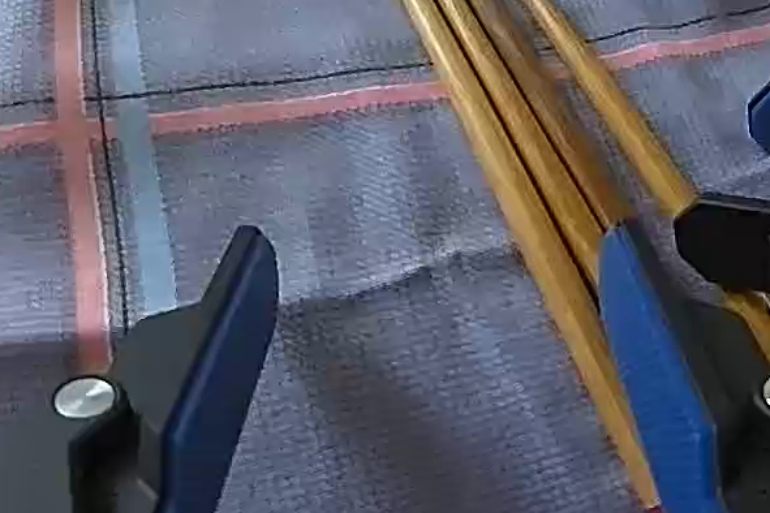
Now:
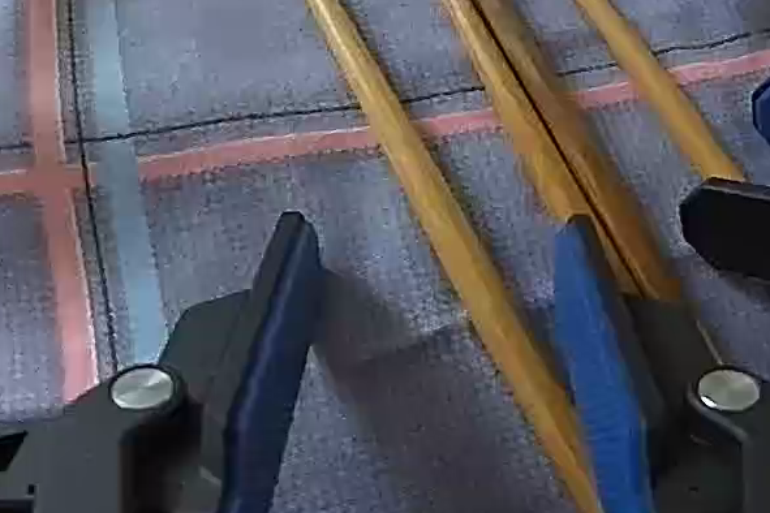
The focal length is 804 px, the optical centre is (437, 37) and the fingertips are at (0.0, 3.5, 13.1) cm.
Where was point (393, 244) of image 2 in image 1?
[384, 193]
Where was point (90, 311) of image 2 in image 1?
[103, 248]
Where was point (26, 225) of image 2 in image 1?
[47, 171]
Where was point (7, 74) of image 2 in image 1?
[32, 41]
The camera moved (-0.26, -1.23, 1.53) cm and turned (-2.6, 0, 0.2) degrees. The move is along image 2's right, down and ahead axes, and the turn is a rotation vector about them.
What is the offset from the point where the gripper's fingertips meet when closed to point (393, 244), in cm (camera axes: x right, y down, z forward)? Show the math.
Same point in image 1: (384, 193)
Lens distortion: small
Without the rotation = (384, 193) rotated by (2.6, 0, -0.2) degrees = (385, 156)
Shift in y = 156 − 244 = -88 px
Pixels from centre = 156 − 37 = 119 px
Depth = (focal length × move down − pixels from centre × move ahead) / shift = (804 × (-1.23) − 119 × 1.53) / (-88) = (-988.92 − 182.07) / (-88) = -1170.99 / (-88) = 13.3 cm
Right of the camera = (x − centre x) × depth / focal length = (393 − 437) × 13.3 / 804 = -0.7 cm
Down from the camera = (y − centre y) × depth / focal length = (244 − 37) × 13.3 / 804 = 3.4 cm
Offset = (right, down, depth) − fingertips = (-0.7, 3.4, 13.3) − (0.0, 3.5, 13.1) = (-0.7, -0.1, 0.2) cm
Is that point where the fingertips would close? yes
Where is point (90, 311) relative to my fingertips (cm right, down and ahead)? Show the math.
Same point in image 1: (103, 248)
Lens distortion: too large to triangulate
Estimated depth ≈ 11.2 cm
Right of the camera ≈ -5.4 cm
Down from the camera ≈ 4.3 cm
Offset = (right, down, depth) − fingertips = (-5.4, 4.3, 11.2) − (0.0, 3.5, 13.1) = (-5.4, 0.8, -1.9) cm
Is that point where the fingertips would close? no
